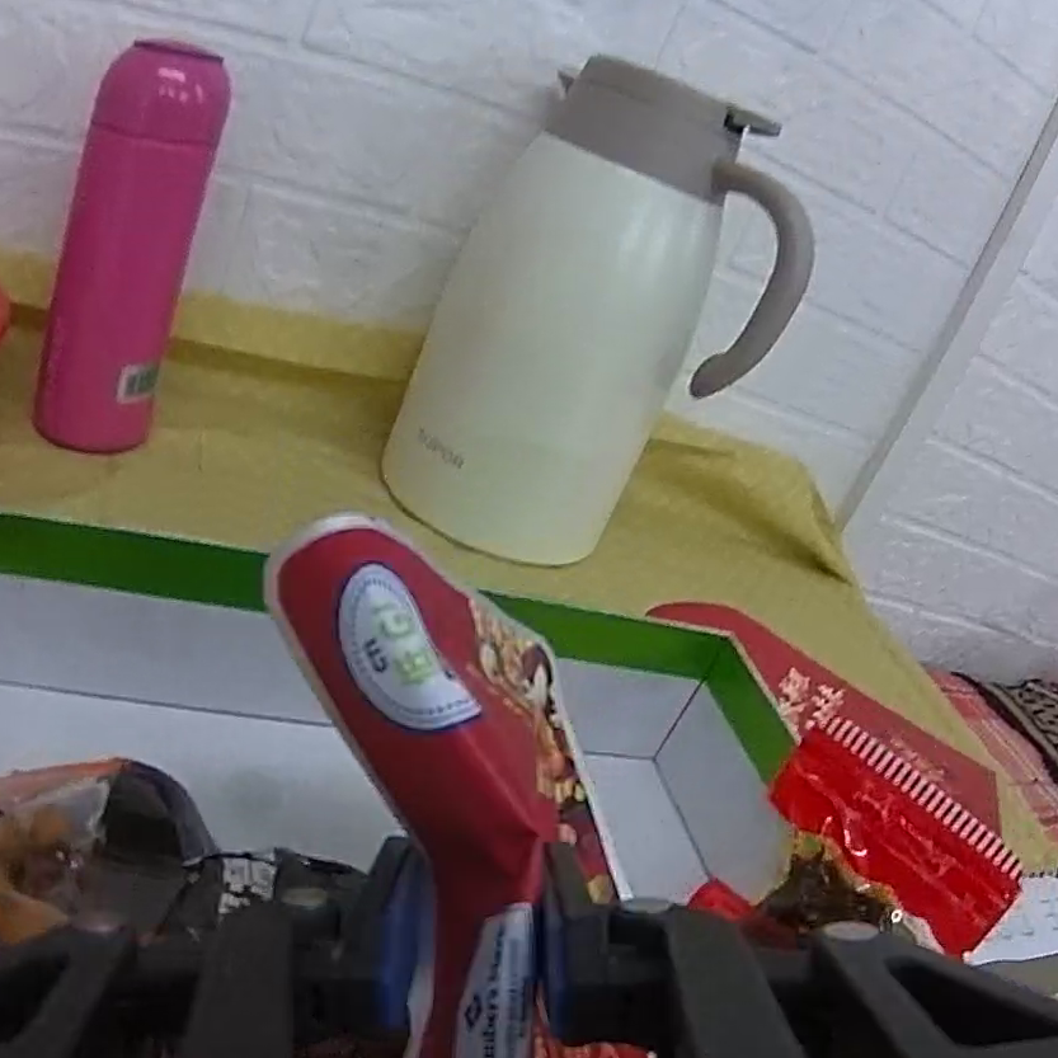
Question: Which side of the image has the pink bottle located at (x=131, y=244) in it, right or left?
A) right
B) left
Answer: B

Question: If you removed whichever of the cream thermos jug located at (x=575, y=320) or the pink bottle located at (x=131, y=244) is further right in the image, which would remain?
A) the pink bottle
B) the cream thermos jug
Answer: A

